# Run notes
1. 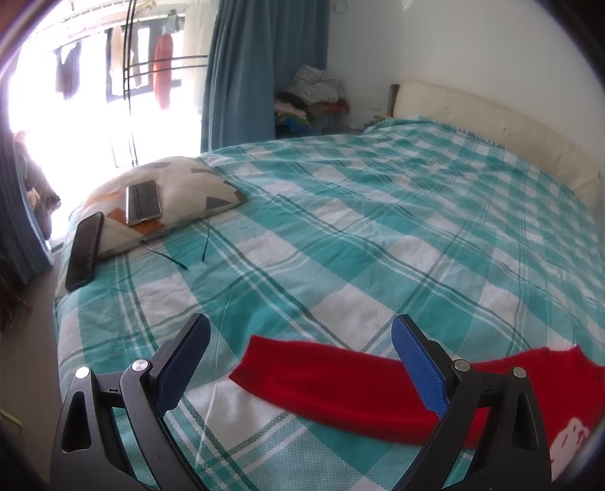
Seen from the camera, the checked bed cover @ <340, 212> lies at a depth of 45.5 centimeters.
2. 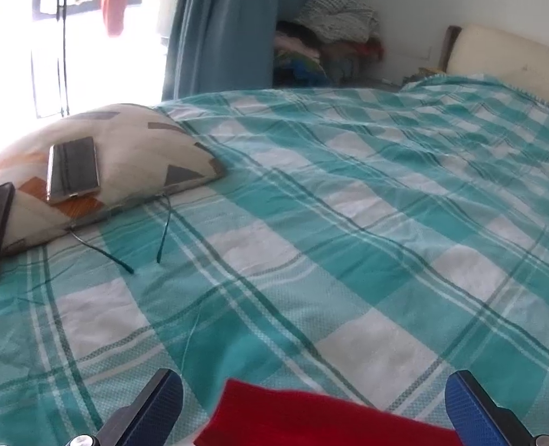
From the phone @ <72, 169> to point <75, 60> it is 170.7 centimeters.
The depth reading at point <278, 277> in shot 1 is 30.8 centimeters.
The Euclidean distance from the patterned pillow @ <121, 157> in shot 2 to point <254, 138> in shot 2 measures 25.9 centimeters.
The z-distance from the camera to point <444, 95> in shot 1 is 106.2 centimeters.
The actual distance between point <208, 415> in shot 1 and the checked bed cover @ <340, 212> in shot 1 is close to 40.6 centimeters.
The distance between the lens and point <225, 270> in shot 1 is 31.7 centimeters.
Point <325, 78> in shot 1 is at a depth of 168.0 centimeters.
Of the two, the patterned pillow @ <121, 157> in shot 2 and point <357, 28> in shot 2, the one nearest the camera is the patterned pillow @ <121, 157> in shot 2.
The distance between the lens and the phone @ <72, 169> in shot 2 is 40.5 centimeters.
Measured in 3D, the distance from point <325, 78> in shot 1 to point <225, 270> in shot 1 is 211.0 centimeters.
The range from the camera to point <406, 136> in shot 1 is 113.7 centimeters.
